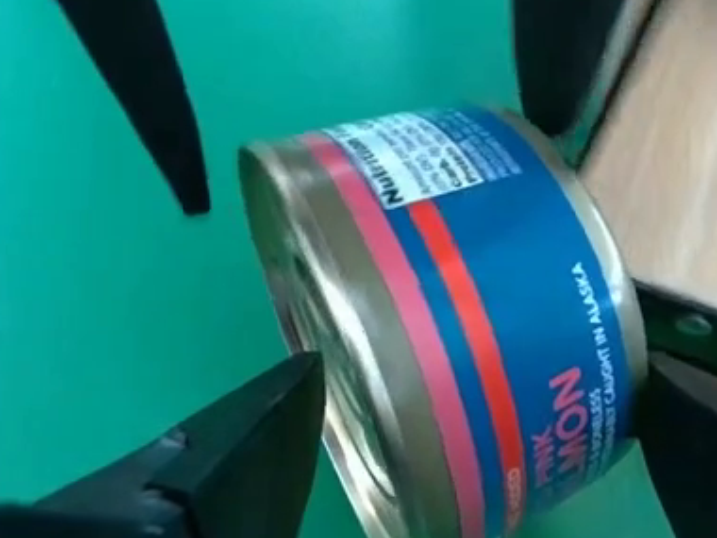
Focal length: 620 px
Depth aside, aligning with the blue-and-red-labelled tin at [463, 352] needs a move of 0.005 m left and 0.015 m up.
